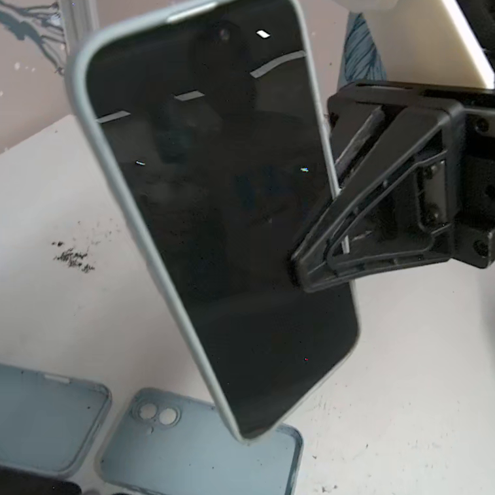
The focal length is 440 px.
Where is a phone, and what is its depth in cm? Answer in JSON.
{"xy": [222, 211], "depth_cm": 14.1}
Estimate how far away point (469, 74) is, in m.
0.182
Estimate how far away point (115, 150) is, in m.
0.115
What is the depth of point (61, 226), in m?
0.531
